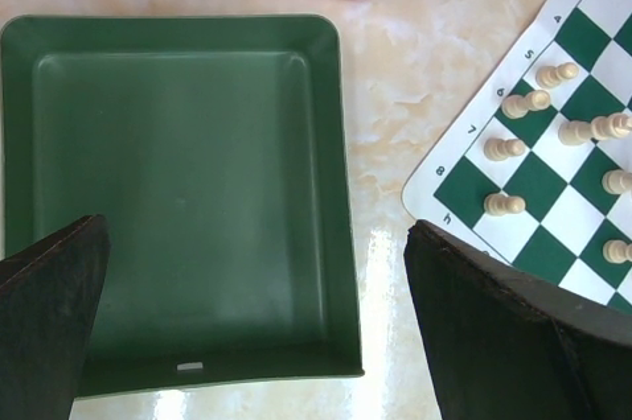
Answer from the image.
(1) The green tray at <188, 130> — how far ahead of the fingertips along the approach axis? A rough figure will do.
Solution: 15 cm
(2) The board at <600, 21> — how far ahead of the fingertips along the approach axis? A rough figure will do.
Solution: 25 cm
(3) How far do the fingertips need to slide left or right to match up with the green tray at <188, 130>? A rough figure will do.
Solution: 4 cm left
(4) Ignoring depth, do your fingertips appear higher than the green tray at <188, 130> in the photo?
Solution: no
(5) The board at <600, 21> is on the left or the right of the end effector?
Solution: right
